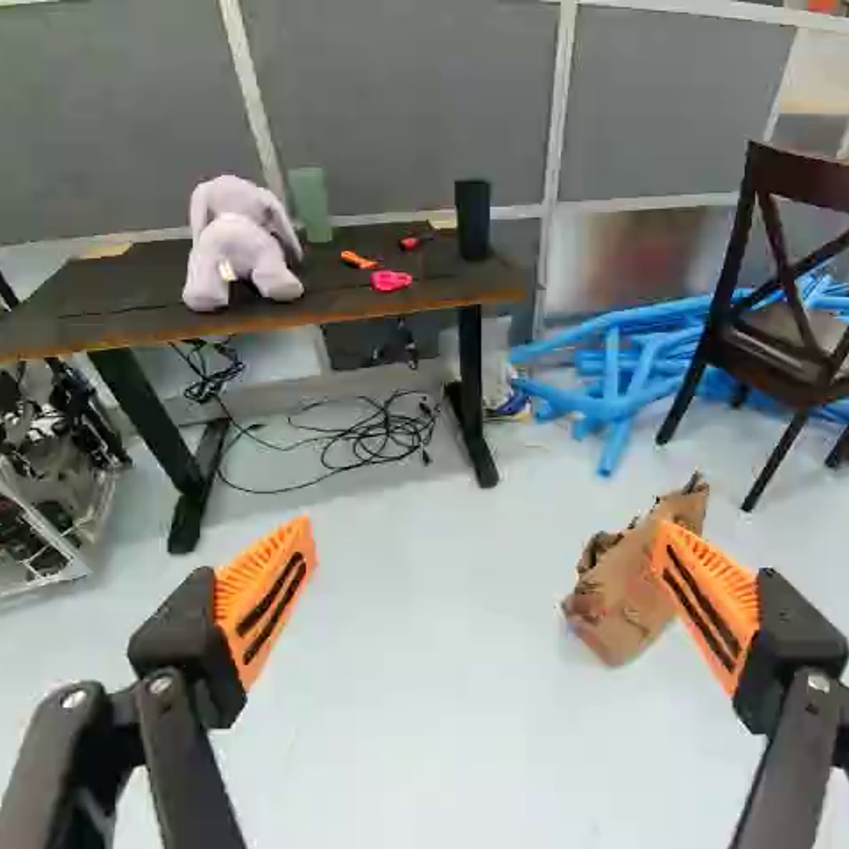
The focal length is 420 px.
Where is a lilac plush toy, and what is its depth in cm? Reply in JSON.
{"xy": [237, 246], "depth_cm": 83.4}
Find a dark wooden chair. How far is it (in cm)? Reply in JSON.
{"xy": [816, 356], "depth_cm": 100.8}
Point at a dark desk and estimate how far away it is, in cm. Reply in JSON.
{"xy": [99, 294], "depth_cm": 93.1}
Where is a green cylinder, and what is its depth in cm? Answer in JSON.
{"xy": [310, 207], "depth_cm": 113.2}
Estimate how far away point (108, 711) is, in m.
0.102
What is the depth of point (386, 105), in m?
1.210
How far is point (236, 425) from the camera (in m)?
1.614
